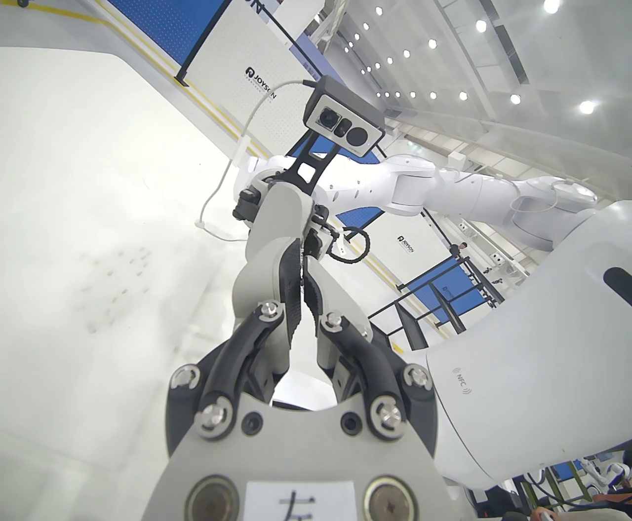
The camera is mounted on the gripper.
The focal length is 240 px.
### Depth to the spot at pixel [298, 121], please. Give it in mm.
The spot at pixel [298, 121] sits about 2918mm away.

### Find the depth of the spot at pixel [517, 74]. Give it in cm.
425.7cm or so.

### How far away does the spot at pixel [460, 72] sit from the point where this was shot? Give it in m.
About 5.048m from the camera.

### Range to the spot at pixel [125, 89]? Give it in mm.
About 468mm from the camera.

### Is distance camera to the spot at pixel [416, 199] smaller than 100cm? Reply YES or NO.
YES

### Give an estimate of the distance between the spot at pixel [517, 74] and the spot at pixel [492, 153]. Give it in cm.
My estimate is 166.4cm.

